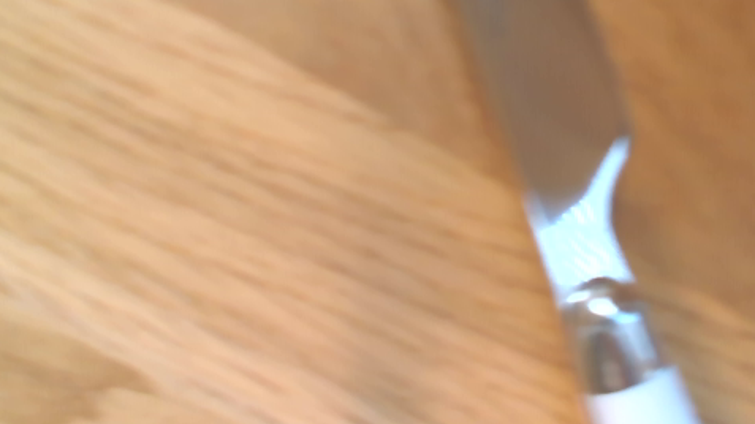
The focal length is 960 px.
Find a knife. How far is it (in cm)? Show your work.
Pixel: (546, 70)
Opposite edges: (512, 151), (625, 114)
Size in the image = √((625 − 512)² + (151 − 114)²) = 119 px
Physical size ≈ 1.7 cm
Depth = focal length × physical size ÷ size in the image = 960 × 1.7 ÷ 119 = 13.7 cm
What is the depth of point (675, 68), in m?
0.141
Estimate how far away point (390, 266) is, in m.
0.143
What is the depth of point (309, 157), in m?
0.141
